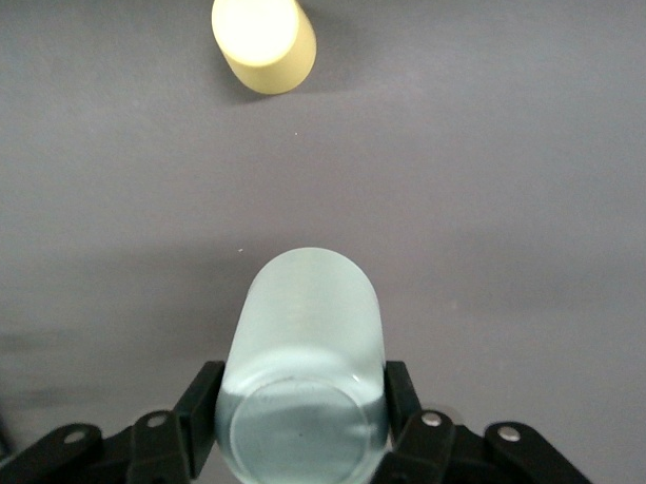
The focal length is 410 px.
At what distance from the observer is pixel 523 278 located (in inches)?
15.77

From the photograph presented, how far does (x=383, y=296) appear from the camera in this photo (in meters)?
0.405

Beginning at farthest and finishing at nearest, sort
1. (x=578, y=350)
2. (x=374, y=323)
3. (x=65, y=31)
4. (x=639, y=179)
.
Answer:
1. (x=578, y=350)
2. (x=639, y=179)
3. (x=65, y=31)
4. (x=374, y=323)

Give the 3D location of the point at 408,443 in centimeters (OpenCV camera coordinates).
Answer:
(2.1, 5.0, 10.1)

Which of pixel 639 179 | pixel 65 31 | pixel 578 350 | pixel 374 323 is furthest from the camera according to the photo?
pixel 578 350

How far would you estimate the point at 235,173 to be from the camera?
374 mm

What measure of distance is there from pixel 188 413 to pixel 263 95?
0.298 metres

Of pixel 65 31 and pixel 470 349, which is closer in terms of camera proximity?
pixel 65 31

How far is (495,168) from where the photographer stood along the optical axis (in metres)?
0.373

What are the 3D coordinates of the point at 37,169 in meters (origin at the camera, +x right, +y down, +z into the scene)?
(-0.264, -0.067, 0.373)

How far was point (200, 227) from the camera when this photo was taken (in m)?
0.387

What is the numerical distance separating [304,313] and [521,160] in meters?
0.312

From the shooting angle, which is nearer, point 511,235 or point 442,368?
point 511,235

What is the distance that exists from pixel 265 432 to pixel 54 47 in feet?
1.253

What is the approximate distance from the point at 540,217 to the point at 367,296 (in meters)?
0.278

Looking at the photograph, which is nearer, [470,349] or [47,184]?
[47,184]

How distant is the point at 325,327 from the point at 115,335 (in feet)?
1.176

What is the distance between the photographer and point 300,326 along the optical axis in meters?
0.136

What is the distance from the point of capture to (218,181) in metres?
0.376

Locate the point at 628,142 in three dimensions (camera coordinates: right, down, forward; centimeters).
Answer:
(27.8, -9.0, 36.7)

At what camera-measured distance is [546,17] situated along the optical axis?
34.1cm

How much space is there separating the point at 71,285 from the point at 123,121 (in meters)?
0.172

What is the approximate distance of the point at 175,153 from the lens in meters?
0.370
